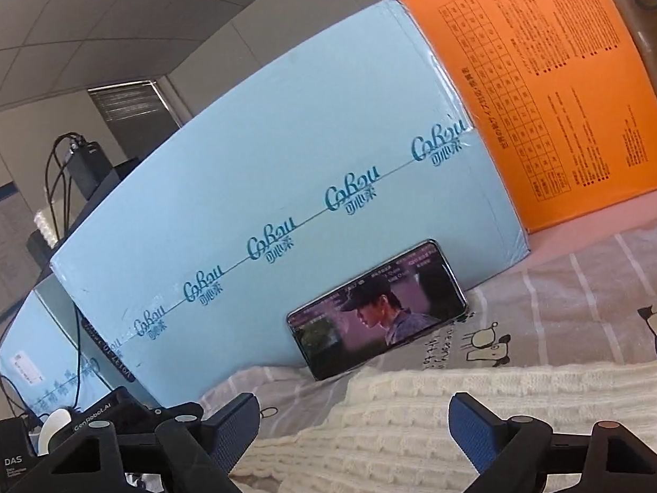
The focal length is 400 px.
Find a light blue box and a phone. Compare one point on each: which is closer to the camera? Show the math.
Light blue box: pixel (348, 153), depth ≈ 32.6 cm
Phone: pixel (407, 297), depth ≈ 36.0 cm
Comparison: 32.6 < 36.0
Answer: light blue box
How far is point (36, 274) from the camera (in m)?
1.918
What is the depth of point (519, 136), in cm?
35.0
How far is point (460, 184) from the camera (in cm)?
33.5
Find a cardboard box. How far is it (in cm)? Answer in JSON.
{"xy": [38, 352], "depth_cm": 51.1}
